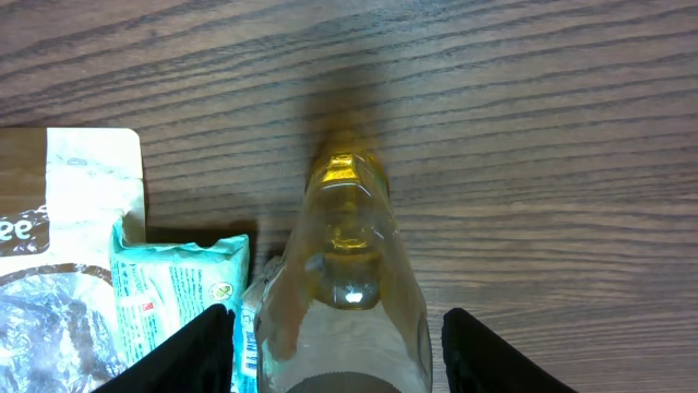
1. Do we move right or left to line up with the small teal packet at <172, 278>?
Left.
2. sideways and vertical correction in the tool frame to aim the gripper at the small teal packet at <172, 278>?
Left 9.2 cm; down 4.7 cm.
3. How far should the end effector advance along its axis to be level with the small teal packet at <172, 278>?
7.9 cm.
